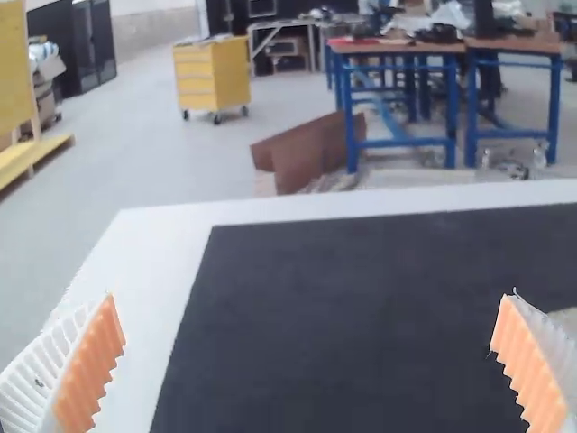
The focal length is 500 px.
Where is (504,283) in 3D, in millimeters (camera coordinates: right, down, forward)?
(314, 94, 751)

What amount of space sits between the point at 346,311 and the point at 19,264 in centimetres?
238.9

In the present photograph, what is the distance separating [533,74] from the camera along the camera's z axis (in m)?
6.611

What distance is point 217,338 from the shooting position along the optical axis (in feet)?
2.227

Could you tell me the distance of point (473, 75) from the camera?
3003 millimetres

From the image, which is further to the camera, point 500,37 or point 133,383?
point 500,37

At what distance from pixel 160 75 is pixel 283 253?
805.8 centimetres

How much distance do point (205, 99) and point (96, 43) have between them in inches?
131.97

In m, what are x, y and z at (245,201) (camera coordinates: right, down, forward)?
(-0.146, -0.054, 1.110)

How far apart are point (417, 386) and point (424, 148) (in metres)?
3.163

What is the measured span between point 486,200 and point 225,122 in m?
3.994

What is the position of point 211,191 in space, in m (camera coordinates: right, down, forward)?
(-0.637, -0.217, 3.138)

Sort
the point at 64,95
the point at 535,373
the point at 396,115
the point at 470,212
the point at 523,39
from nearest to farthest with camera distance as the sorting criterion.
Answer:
the point at 535,373 < the point at 470,212 < the point at 523,39 < the point at 396,115 < the point at 64,95

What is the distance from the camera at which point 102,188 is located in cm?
332.6

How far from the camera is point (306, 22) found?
23.857 feet

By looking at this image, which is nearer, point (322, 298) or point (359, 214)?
point (322, 298)

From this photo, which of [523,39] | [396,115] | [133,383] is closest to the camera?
[133,383]

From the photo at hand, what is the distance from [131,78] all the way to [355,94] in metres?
4.755

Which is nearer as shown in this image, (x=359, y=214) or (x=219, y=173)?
(x=359, y=214)

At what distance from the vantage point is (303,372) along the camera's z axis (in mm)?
610

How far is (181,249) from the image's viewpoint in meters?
0.929

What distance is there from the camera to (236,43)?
4.714m

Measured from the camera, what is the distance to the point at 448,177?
2.825m
